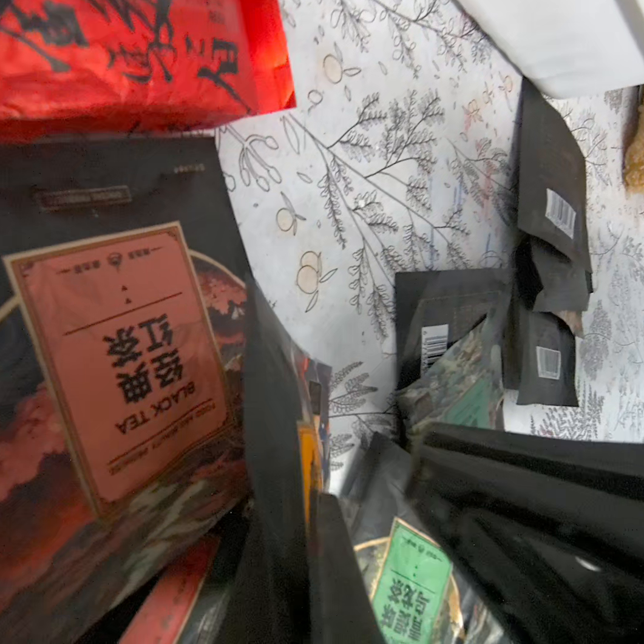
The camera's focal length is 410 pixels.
[INFO] nearest to cam (the red sachet|the orange label located at (116, 311)): the red sachet
[INFO] the orange label located at (116, 311) width: 35 mm
